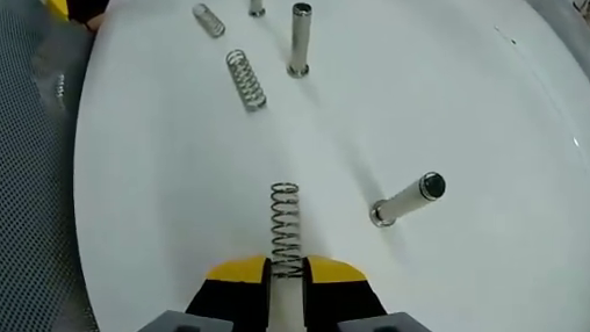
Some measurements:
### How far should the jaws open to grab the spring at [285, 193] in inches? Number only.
0.6

